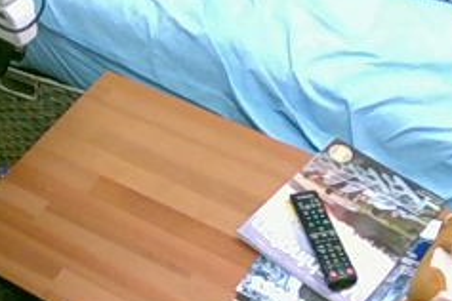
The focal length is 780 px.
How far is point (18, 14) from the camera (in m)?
1.143
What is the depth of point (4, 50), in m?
1.248
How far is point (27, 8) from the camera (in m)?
1.156
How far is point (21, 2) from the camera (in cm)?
114.7
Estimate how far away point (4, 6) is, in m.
1.132
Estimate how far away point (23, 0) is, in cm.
114.9
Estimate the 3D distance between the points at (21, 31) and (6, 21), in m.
0.027
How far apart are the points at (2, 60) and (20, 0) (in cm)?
14.6
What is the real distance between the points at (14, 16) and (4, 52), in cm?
12.5
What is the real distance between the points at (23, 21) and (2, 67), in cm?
14.2
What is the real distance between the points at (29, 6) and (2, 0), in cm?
5.3
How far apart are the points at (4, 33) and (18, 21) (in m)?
0.047
